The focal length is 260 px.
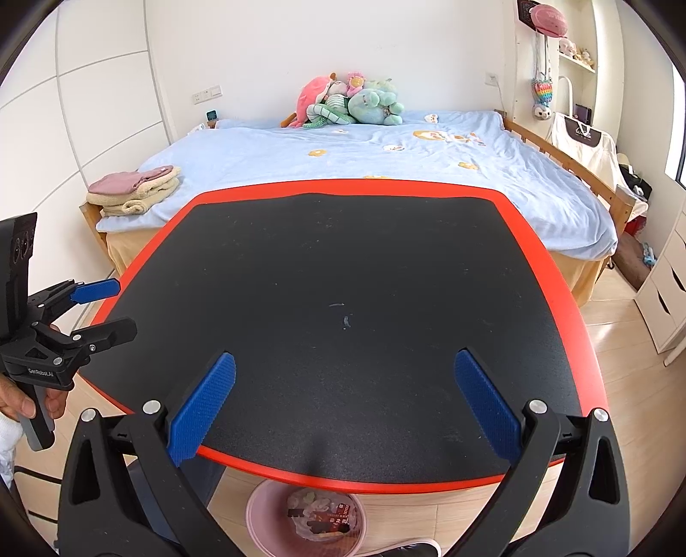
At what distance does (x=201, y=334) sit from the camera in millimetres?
273

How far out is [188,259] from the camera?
0.383 m

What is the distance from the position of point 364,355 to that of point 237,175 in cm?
79.8

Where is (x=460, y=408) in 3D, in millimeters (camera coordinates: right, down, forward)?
(103, 114, 194)

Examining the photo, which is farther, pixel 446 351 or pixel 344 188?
pixel 344 188

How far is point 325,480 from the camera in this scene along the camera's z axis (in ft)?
0.531

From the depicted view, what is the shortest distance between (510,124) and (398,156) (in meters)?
0.927

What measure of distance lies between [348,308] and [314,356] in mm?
67

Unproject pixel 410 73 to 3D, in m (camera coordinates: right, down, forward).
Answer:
(0.391, -1.182, 1.139)

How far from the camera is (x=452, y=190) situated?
474 mm

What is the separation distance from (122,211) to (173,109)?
1357 millimetres

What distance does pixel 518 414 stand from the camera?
0.198 ft

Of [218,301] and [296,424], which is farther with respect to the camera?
[218,301]

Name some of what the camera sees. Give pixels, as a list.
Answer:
- bin (257, 510)

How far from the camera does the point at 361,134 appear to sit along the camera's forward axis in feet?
3.395

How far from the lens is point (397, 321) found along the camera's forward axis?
0.884ft

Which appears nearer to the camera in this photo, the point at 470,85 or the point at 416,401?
the point at 416,401

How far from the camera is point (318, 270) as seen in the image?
13.25 inches
